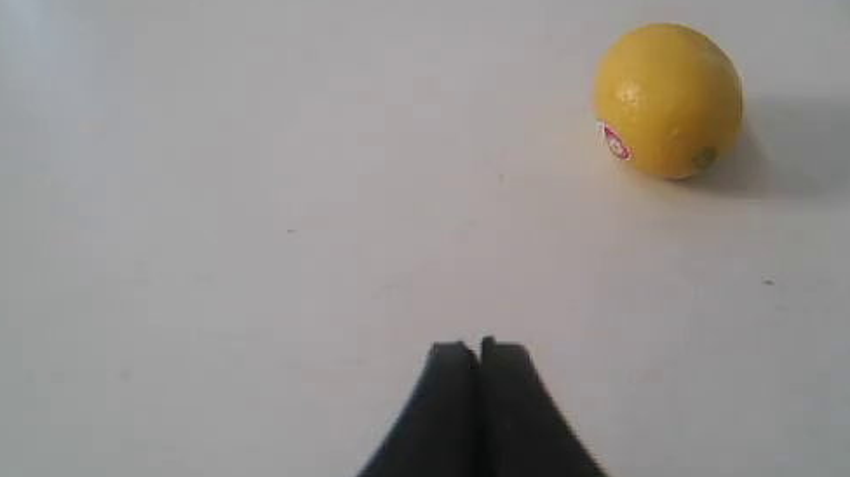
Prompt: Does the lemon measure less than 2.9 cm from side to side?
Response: nope

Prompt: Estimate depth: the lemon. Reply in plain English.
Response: From the viewpoint of this photo, the lemon is 30.8 cm away.

